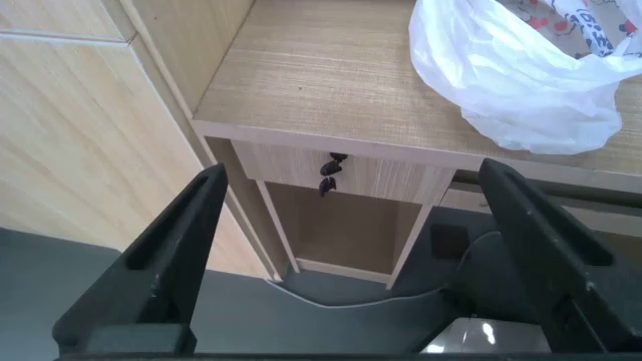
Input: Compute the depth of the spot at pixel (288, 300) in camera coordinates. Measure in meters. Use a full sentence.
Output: Measured from the camera, the spot at pixel (288, 300) is 0.967 m away.
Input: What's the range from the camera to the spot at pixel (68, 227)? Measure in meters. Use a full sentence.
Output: The distance from the camera to the spot at pixel (68, 227) is 0.809 m.
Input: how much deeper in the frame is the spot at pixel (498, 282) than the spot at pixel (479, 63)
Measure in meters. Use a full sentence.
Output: The spot at pixel (498, 282) sits deeper in the scene than the spot at pixel (479, 63), by 0.653 m.
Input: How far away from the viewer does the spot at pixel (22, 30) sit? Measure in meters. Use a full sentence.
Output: Along the camera's viewing axis, the spot at pixel (22, 30) is 0.297 m out.
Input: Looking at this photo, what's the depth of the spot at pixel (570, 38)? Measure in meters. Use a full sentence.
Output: The spot at pixel (570, 38) sits 0.373 m from the camera.
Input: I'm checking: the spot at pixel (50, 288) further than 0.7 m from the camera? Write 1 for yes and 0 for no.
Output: 1
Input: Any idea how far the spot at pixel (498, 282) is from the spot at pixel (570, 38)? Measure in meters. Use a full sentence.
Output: A straight line from the spot at pixel (498, 282) to the spot at pixel (570, 38) would be 0.775 m long.
